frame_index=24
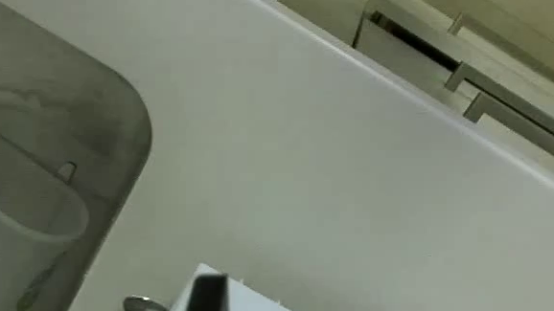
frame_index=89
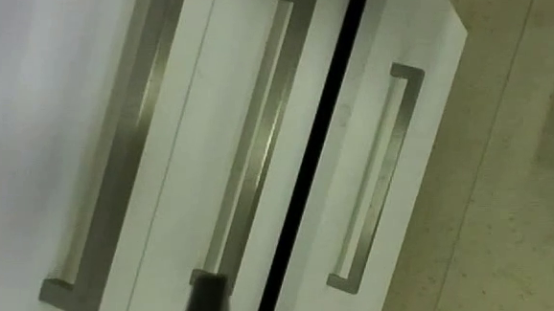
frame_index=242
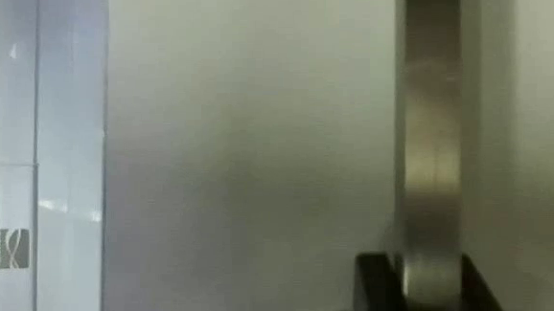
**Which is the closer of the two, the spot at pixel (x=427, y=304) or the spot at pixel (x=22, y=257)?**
the spot at pixel (x=427, y=304)

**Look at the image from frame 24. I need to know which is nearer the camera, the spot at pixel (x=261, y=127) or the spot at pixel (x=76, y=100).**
the spot at pixel (x=261, y=127)

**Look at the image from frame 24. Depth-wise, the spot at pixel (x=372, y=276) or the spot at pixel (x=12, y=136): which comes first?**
the spot at pixel (x=372, y=276)

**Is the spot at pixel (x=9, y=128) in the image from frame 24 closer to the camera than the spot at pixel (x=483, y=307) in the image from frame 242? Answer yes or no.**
no

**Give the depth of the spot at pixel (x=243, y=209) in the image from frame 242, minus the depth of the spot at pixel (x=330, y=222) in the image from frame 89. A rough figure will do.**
-20 inches

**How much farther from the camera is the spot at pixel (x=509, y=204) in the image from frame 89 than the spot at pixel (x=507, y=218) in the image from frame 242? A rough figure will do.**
35 inches

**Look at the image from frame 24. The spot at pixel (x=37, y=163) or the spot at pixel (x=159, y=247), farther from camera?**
the spot at pixel (x=37, y=163)

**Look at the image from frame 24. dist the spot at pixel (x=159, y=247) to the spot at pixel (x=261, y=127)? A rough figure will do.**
5 inches

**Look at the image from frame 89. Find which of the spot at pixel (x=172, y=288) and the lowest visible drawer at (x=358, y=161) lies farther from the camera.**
the lowest visible drawer at (x=358, y=161)

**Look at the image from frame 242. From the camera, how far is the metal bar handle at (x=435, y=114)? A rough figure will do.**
6 inches

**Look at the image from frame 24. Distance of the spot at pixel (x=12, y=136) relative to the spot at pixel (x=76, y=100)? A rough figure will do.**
3 inches

